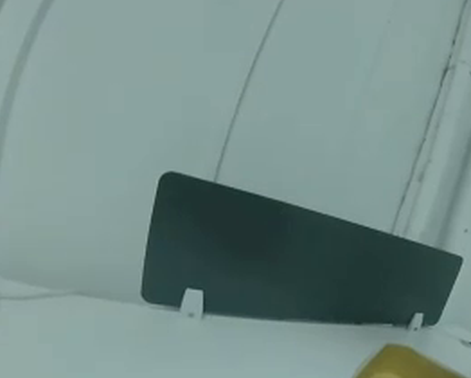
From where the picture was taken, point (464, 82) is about 23.2 inches away.
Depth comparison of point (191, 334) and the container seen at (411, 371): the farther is point (191, 334).
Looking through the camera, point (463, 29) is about 25.2 inches away.
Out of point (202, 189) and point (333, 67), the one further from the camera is point (333, 67).
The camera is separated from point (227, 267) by 20.1 inches.
